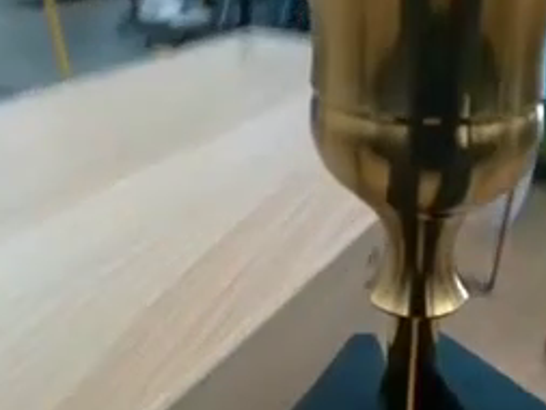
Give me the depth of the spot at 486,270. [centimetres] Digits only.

48.7

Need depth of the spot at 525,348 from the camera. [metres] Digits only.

0.407

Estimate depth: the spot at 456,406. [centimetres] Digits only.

7.8

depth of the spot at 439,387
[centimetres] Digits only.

8.4

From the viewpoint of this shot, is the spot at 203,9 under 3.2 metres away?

no

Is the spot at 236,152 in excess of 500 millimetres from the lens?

no

